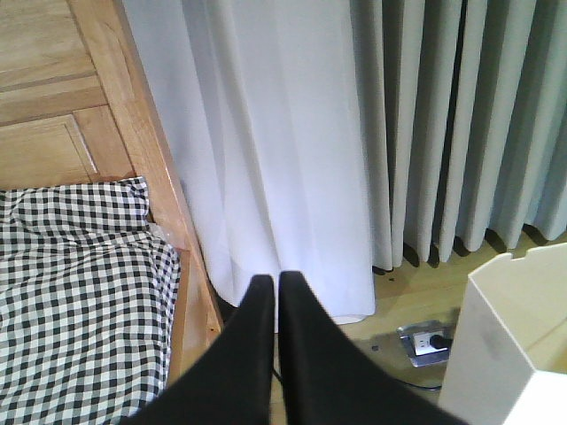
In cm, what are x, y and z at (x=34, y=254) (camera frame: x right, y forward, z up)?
(-40.1, 74.9, -10.0)

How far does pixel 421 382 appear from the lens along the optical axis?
108.2 centimetres

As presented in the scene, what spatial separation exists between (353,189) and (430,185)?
300 millimetres

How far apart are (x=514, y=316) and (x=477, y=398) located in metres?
0.16

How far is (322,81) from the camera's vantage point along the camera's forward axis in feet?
2.93

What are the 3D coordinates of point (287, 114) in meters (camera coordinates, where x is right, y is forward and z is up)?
(0.030, 0.920, 0.169)

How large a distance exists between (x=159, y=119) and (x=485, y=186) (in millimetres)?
902

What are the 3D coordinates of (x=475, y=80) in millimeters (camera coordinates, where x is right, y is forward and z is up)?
(468, 1026, 267)

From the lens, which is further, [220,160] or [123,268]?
[220,160]

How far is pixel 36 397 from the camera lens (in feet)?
1.88

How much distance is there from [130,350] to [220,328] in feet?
1.70

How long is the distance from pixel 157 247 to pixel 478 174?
880 millimetres

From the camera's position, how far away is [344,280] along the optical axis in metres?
1.12

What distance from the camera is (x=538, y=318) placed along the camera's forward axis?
75.9 centimetres

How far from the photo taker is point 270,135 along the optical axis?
0.91 meters

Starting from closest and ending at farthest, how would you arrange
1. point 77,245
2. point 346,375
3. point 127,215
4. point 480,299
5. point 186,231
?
point 346,375, point 480,299, point 77,245, point 127,215, point 186,231

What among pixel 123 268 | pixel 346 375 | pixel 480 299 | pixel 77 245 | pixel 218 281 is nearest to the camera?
pixel 346 375

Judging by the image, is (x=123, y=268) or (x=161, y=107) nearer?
(x=123, y=268)

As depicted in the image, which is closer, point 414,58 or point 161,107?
point 161,107

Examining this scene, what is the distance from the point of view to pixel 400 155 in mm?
1117

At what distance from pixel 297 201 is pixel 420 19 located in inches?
18.62

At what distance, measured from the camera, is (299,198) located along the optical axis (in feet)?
3.28

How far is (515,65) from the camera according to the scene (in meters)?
1.04
